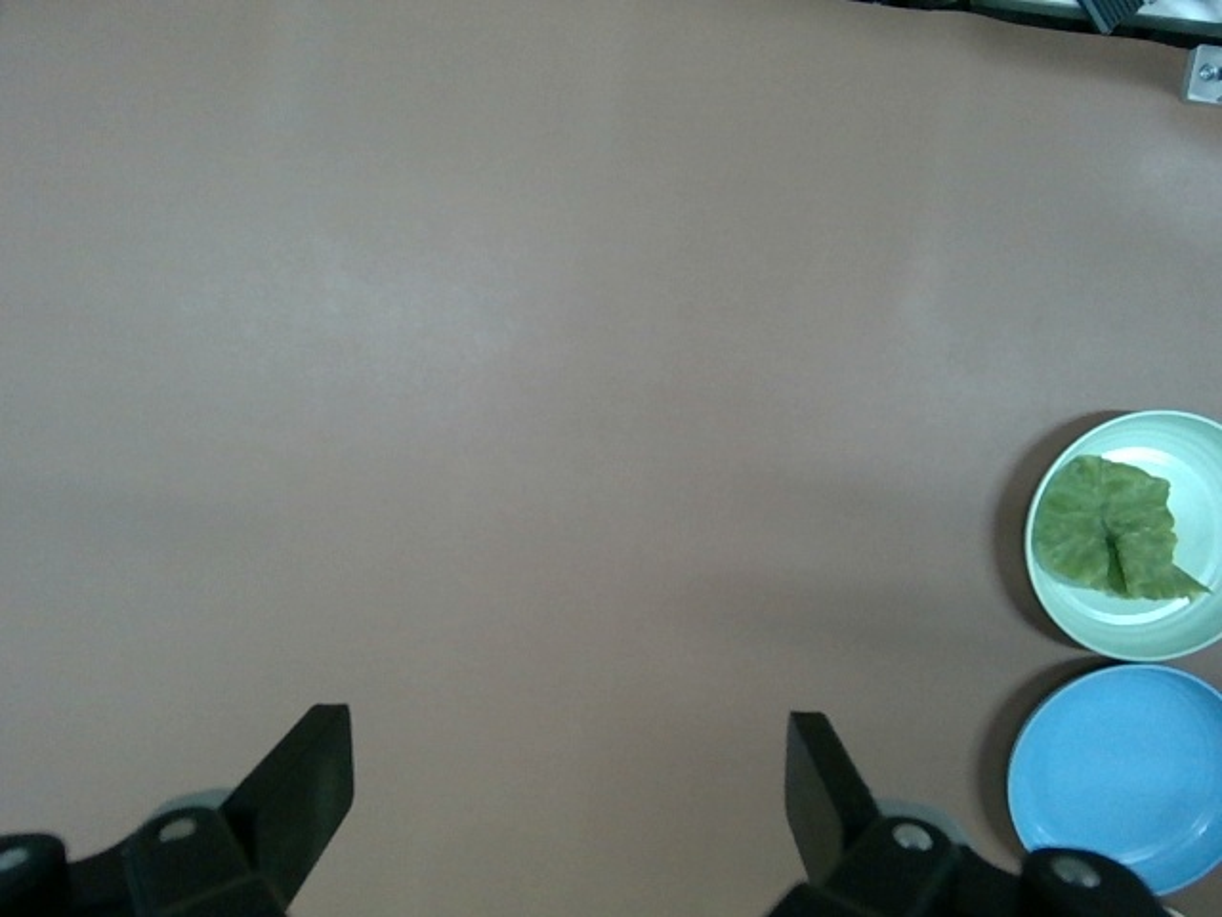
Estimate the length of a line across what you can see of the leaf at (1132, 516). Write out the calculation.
True span: about 10.0 cm
Edges: (1109, 593), (1146, 473)
Span in the image = sqrt((1146 - 1109)^2 + (593 - 473)^2) = 126 px
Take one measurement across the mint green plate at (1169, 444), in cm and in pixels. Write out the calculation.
True span: about 19.4 cm
Edges: (1122, 417), (1122, 658)
Span in the image = 658 - 417 = 241 px
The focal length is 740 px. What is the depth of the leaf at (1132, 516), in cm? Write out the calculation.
Depth = focal length * true span / span in the image = 740 * 10.0 / 126 = 58.7 cm
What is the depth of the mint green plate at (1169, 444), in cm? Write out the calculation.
Depth = focal length * true span / span in the image = 740 * 19.4 / 241 = 59.6 cm
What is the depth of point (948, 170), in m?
0.575
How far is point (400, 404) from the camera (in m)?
0.589
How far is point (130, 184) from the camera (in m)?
0.575
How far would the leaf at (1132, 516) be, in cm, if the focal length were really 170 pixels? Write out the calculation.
Depth = focal length * true span / span in the image = 170 * 10.0 / 126 = 13.5 cm
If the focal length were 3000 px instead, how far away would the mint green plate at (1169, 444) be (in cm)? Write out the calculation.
Depth = focal length * true span / span in the image = 3000 * 19.4 / 241 = 241.5 cm
